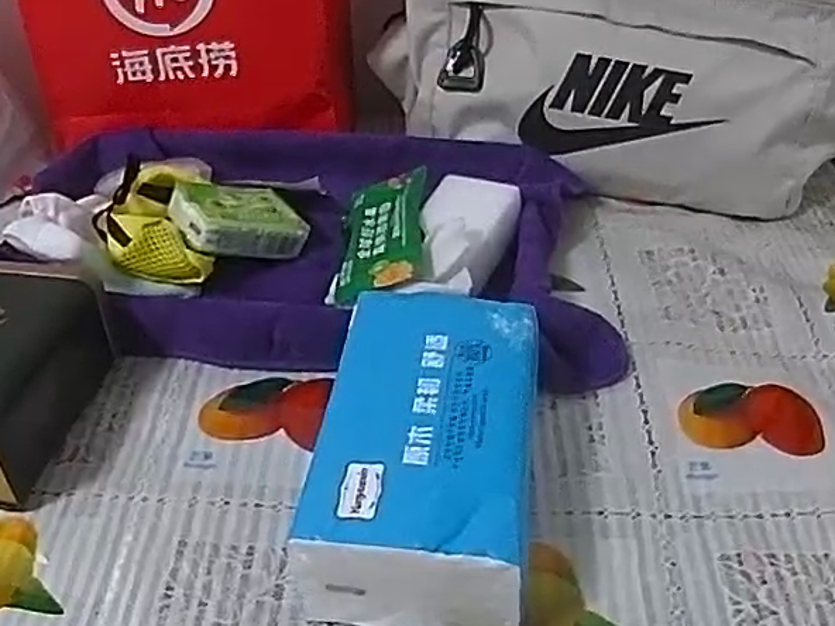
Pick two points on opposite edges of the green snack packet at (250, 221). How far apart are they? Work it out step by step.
Actual size ≈ 8.6 cm
Edge pixels: (170, 215), (308, 226)
Size in the image = √((308 - 170)² + (226 - 215)²) = 138 px
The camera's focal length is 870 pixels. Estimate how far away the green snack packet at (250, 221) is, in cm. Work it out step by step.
Depth = focal length · actual size / size in the image = 870 · 8.6 / 138 = 54.2 cm
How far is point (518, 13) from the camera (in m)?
0.539
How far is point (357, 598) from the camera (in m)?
0.337
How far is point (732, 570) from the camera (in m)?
0.348
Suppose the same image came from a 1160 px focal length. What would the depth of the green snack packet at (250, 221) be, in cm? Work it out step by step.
Depth = focal length · actual size / size in the image = 1160 · 8.6 / 138 = 72.3 cm
